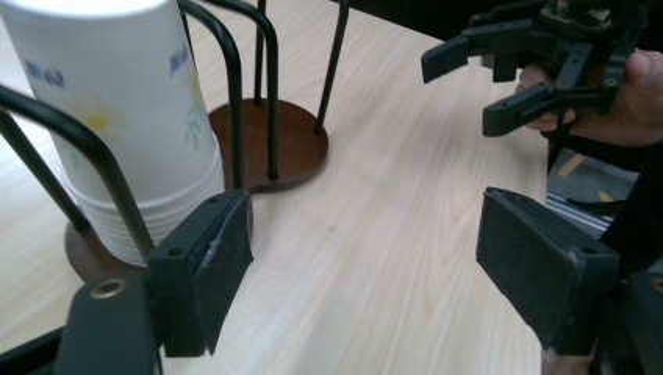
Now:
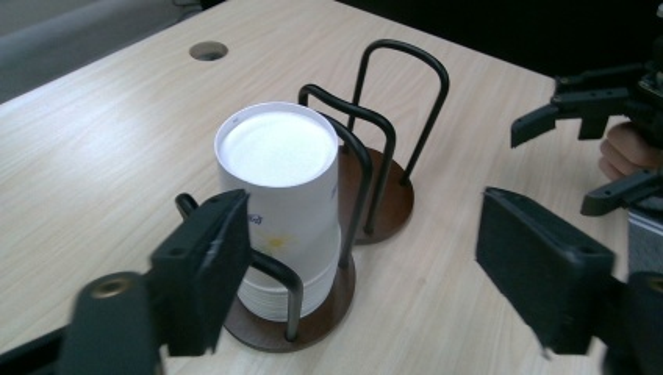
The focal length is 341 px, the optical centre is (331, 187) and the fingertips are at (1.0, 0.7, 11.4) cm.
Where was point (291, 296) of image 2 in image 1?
[104, 179]
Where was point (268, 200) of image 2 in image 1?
[63, 45]
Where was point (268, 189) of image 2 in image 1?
[54, 20]
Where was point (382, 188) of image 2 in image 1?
[275, 114]
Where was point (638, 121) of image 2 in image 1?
[542, 52]
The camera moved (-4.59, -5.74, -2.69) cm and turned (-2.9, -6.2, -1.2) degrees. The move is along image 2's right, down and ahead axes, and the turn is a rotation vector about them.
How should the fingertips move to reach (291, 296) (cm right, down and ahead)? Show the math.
Same point in image 1: (104, 179)
Lens distortion: small
Without the rotation = (104, 179) rotated by (2.9, 6.2, 1.2) degrees = (154, 159)
Parallax in x = 154 - 291 = -137 px
Pixels from centre = 154 - 331 = -177 px
Depth = (focal length × move right - pixels from centre × move ahead) / parallax = (341 × (-4.59) - (-177) × (-2.69)) / (-137) = (-1565.19 - 476.13) / (-137) = -2041.32 / (-137) = 14.9 cm
Right of the camera = (x - centre x) × depth / focal length = (291 - 331) × 14.9 / 341 = -1.7 cm
Down from the camera = (y - centre y) × depth / focal length = (296 - 187) × 14.9 / 341 = 4.8 cm
From the fingertips = (right, down, depth) - fingertips = (-1.7, 4.8, 14.9) - (1.0, 0.7, 11.4) = (-2.7, 4.1, 3.5) cm
If I closed now, would that point be between the fingertips? no
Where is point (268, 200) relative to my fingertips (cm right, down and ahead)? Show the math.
Same point in image 1: (63, 45)
Lens distortion: small
Without the rotation = (63, 45) rotated by (2.9, 6.2, 1.2) degrees = (116, 31)
Parallax in y = 31 - 200 = -169 px
Pixels from centre = 31 - 187 = -156 px
Depth = (focal length × move down - pixels from centre × move ahead) / parallax = (341 × (-5.74) - (-156) × (-2.69)) / (-169) = (-1957.34 - 419.64) / (-169) = -2376.98 / (-169) = 14.1 cm
Right of the camera = (x - centre x) × depth / focal length = (268 - 331) × 14.1 / 341 = -2.6 cm
Down from the camera = (y - centre y) × depth / focal length = (200 - 187) × 14.1 / 341 = 0.5 cm
From the fingertips = (right, down, depth) - fingertips = (-2.6, 0.5, 14.1) - (1.0, 0.7, 11.4) = (-3.6, -0.2, 2.7) cm
If I closed now, would that point be between the fingertips? no
